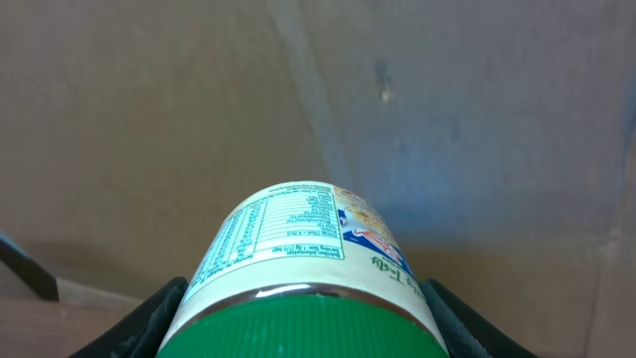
(1) From the camera, how far is the spot at pixel (280, 286) (centimeters)? Round it.
Solution: 6 cm
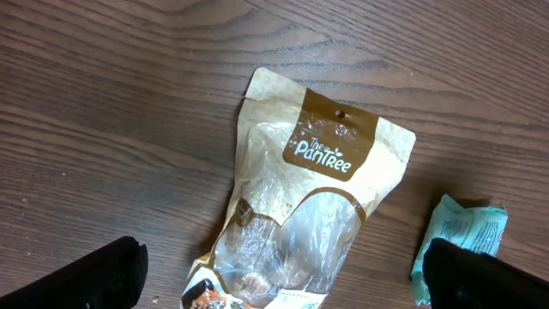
(2) From the camera, how far is the spot at pixel (171, 288) (centimeters)? Round it.
Solution: 26 cm
